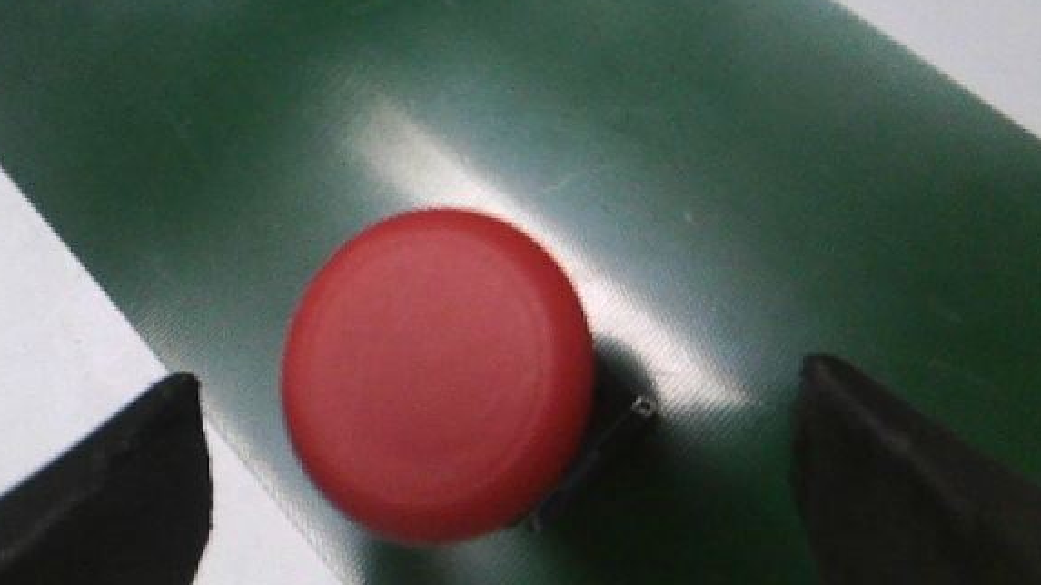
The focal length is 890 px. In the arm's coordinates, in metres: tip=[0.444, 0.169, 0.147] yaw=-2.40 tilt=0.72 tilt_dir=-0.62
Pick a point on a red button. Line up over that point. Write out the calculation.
Red button: pixel (436, 369)
Going straight down, the gripper lands at: (516, 435)
Gap right in the picture ≈ -0.004 m
Gap up in the picture ≈ 0.005 m
Picture right, in the arm's axes = (cos(yaw), sin(yaw)) = (cos(-2.40), sin(-2.40)) = (-0.737, -0.675)
Picture up, in the arm's axes = (-sin(yaw), cos(yaw)) = (0.675, -0.737)
Move = gap right × picture right + gap up × picture up = -0.004 × (-0.737, -0.675) + 0.005 × (0.675, -0.737) = (0.006, -0.001) m
New position = tip + move = (0.444, 0.169) + (0.006, -0.001) = (0.450, 0.168) m
Length of the move = √(0.006² + (-0.001)²) = 0.006 m
Lined up before the move (within 0.02 m)? 0.006 < 0.02, so yes
